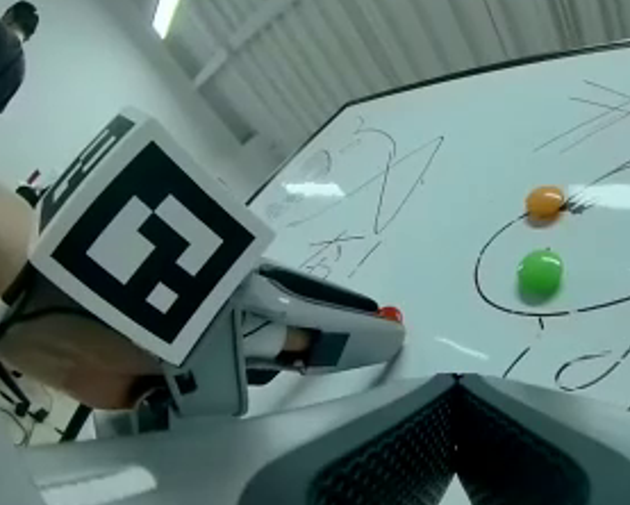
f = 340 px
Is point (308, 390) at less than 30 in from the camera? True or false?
True.
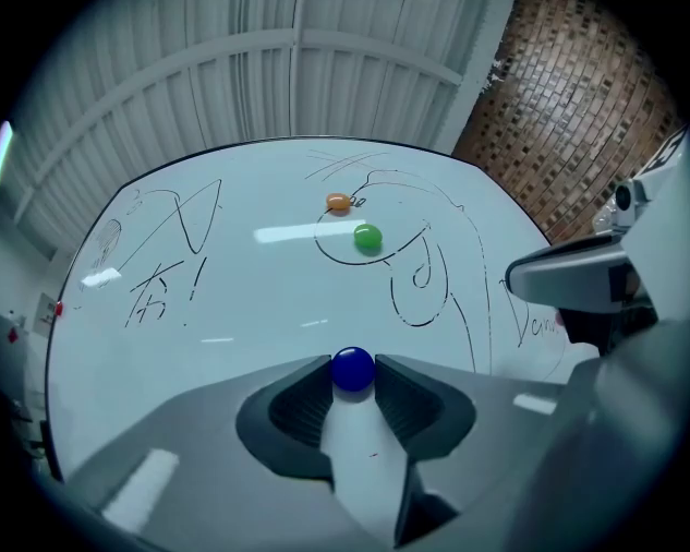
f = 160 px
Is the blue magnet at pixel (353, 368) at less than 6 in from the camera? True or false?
True.
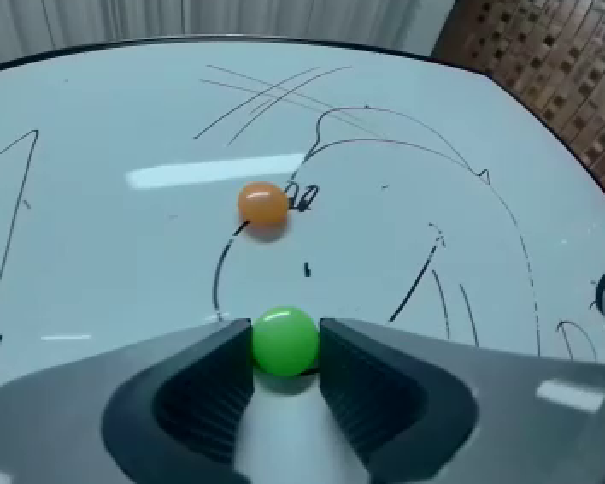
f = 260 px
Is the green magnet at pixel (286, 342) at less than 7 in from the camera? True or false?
True.
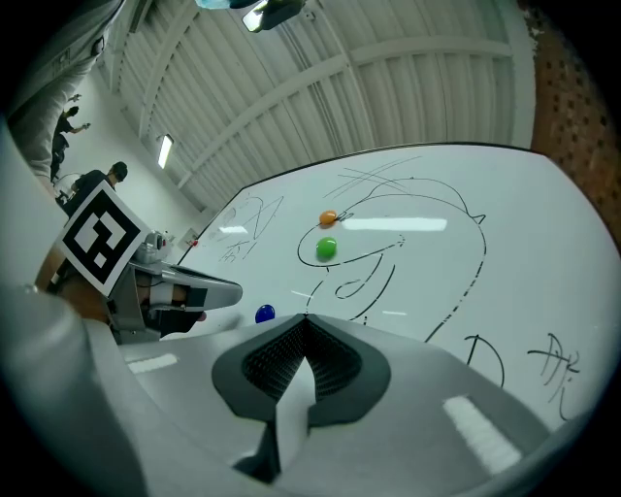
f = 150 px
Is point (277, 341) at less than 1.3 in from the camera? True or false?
False.
